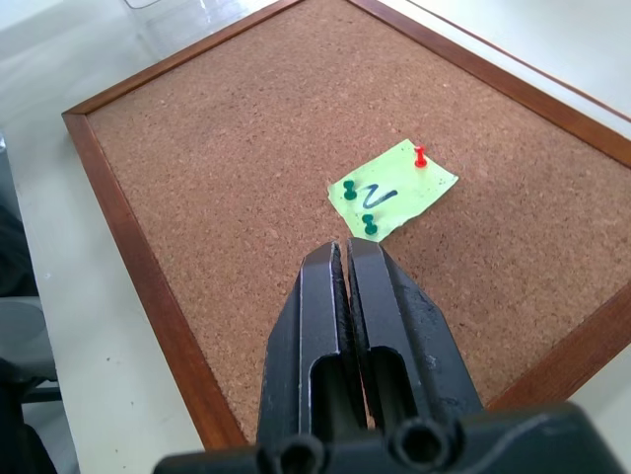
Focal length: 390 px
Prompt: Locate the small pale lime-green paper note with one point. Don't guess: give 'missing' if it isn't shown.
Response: (x=391, y=190)

